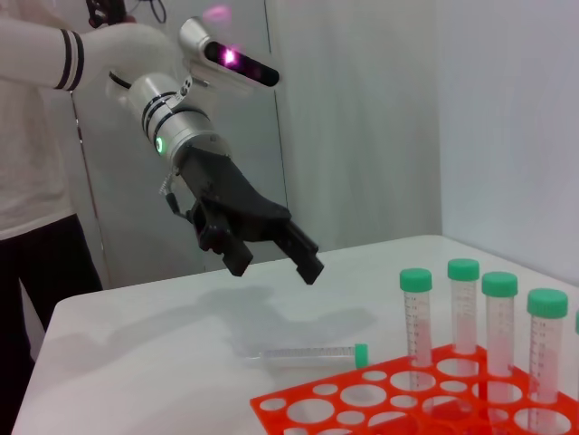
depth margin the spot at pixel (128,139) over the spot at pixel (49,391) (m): 1.60
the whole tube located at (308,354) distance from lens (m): 0.54
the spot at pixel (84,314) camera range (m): 0.72
